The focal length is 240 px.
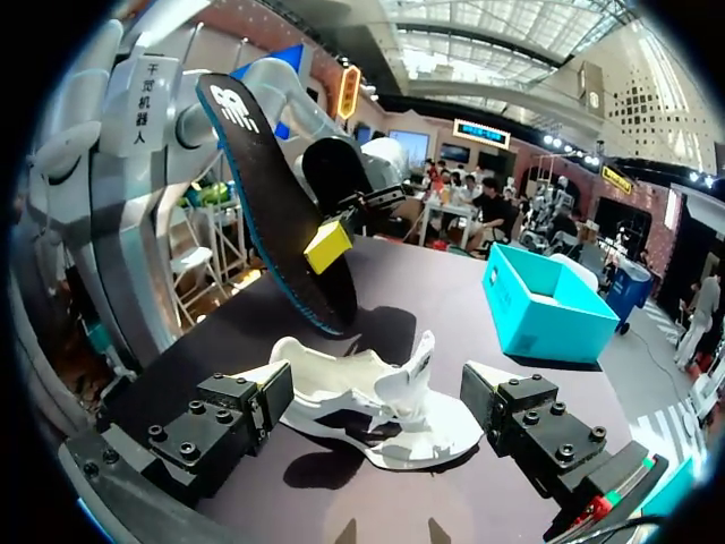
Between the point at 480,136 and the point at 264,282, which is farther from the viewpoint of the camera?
the point at 480,136

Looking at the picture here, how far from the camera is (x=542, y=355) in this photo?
42.1cm

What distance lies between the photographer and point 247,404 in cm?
6.3

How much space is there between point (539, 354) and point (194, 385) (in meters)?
0.672

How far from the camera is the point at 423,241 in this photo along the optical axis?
2753 millimetres

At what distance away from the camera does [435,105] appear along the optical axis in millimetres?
5499

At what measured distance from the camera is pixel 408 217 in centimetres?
272.5

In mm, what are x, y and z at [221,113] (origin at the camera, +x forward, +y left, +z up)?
(105, 105, 110)

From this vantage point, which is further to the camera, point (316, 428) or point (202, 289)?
point (202, 289)

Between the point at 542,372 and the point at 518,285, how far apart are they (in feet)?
0.656

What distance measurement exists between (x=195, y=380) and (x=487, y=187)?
3299 mm

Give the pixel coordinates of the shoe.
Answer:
(374, 397)

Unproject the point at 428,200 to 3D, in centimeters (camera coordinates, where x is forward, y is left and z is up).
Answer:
(253.2, -56.1, 88.1)

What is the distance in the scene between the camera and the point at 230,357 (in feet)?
1.142

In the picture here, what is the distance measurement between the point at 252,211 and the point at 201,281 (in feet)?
7.384

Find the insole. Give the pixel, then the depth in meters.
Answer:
[276,204], 0.150 meters

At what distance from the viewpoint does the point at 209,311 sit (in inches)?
58.80

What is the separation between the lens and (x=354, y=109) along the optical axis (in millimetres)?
4012

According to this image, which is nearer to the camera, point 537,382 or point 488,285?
point 537,382
